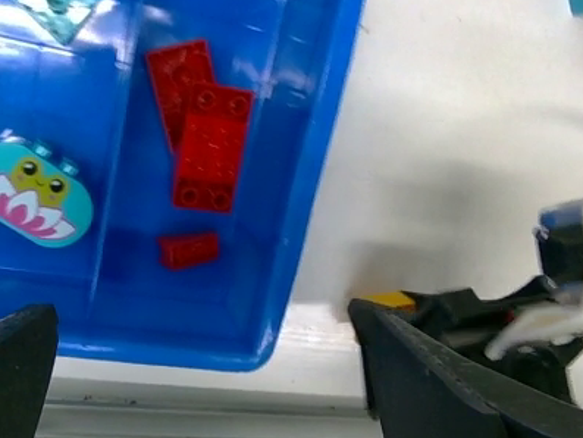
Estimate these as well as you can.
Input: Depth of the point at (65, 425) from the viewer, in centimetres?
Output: 36.0
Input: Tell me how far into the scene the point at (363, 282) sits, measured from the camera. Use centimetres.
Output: 39.0
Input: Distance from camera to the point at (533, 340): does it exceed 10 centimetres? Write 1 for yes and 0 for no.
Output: 1
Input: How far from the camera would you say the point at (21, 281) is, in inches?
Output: 11.7
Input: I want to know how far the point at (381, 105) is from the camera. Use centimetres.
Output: 36.3
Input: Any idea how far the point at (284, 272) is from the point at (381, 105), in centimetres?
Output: 13.9
